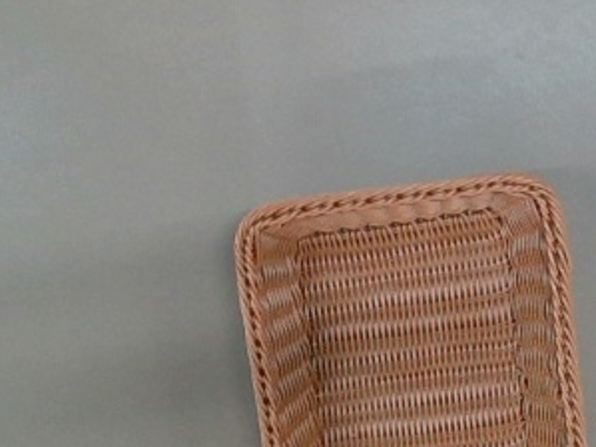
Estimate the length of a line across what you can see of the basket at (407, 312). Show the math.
Actual size ≈ 24.5 cm
Edges: (261, 422), (579, 384)
Size in pixels = √((579 − 261)² + (422 − 384)²) = 320 px
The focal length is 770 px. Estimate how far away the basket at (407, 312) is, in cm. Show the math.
Depth = focal length × actual size / size in pixels = 770 × 24.5 / 320 = 59.0 cm
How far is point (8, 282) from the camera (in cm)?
63.9
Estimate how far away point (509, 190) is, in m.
0.581
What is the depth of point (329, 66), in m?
0.617
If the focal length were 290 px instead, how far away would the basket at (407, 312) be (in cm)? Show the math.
Depth = focal length × actual size / size in pixels = 290 × 24.5 / 320 = 22.2 cm
